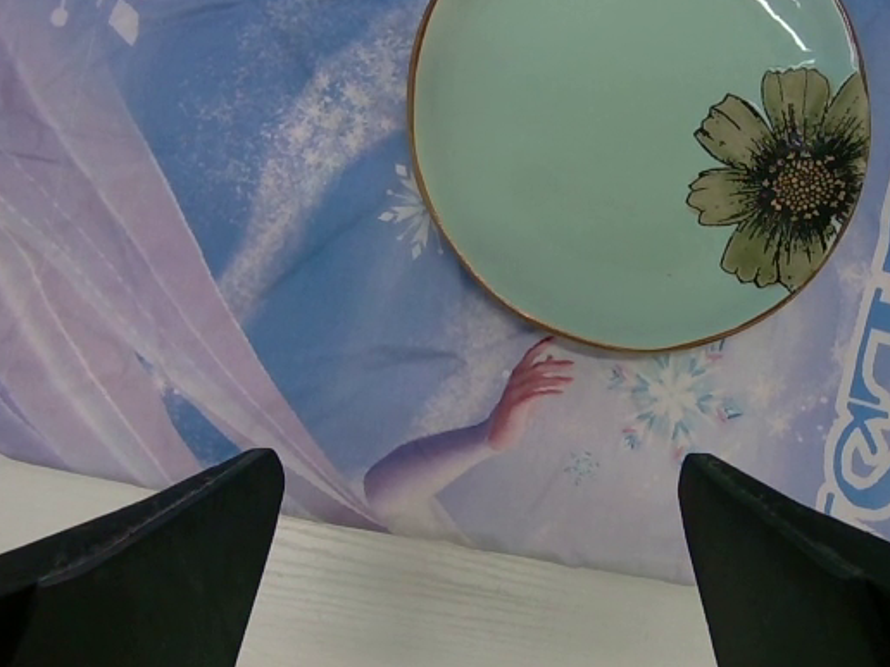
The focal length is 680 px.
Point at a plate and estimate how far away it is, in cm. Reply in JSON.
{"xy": [640, 135], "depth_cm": 29.3}
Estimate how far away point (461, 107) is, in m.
0.285
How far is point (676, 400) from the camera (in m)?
0.300
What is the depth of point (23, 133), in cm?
26.6
